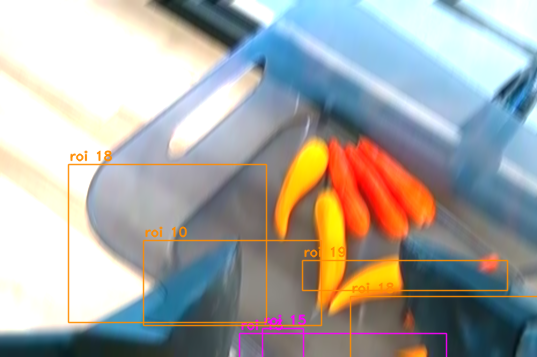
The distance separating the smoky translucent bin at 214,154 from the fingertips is 12.6 centimeters.
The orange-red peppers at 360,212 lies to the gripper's right.
